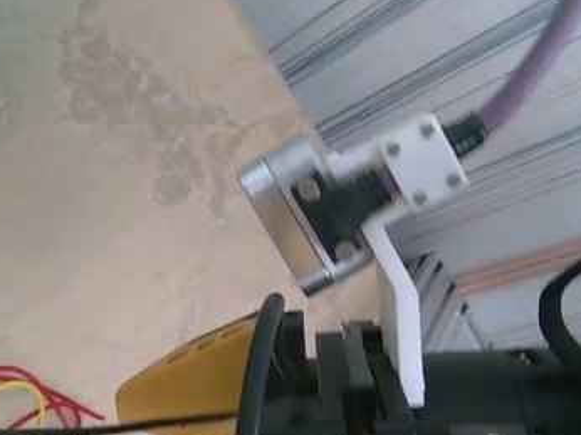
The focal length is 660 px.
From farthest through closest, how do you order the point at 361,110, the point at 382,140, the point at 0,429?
the point at 361,110 → the point at 0,429 → the point at 382,140

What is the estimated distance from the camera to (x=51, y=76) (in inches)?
17.51

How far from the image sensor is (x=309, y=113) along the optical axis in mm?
733

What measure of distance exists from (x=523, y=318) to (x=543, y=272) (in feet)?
0.215

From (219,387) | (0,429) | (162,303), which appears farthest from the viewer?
(162,303)

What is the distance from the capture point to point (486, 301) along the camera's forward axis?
0.755m

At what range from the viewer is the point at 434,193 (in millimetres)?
165

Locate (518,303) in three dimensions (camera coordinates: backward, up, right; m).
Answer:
(-0.739, -0.096, 0.250)

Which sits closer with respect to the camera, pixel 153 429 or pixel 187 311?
pixel 153 429

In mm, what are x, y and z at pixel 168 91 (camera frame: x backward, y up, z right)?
(-524, 99, -97)

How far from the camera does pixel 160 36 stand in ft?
1.763

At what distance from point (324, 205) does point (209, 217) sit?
34.7 cm

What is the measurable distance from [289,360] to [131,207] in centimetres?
27.1

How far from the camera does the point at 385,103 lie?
2.265 feet

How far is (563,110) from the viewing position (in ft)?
2.040

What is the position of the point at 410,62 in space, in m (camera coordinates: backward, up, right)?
(-0.659, 0.147, 0.114)

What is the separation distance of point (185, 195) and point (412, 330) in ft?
1.140

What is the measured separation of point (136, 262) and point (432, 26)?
1.198 ft

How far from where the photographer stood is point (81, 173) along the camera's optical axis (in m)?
0.436

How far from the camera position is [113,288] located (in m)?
0.425

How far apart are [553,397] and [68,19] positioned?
1.368 ft

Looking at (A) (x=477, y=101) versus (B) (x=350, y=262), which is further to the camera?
(A) (x=477, y=101)

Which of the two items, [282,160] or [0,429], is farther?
[0,429]
